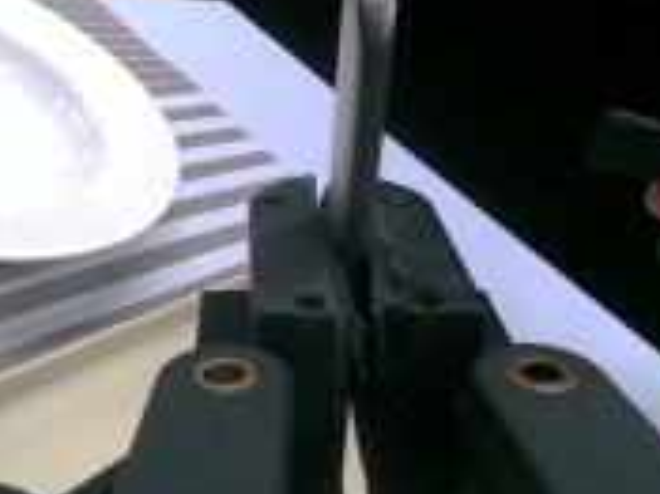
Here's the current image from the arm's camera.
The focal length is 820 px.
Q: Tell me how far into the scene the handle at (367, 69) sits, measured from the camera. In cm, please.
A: 8.5cm
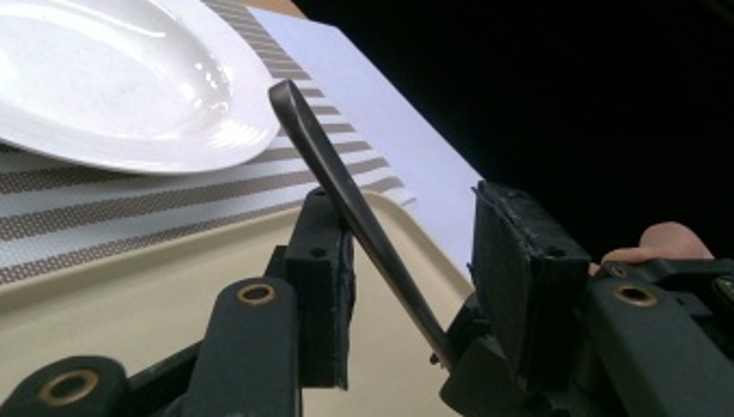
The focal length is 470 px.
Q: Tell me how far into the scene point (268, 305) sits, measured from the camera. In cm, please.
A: 7.0cm
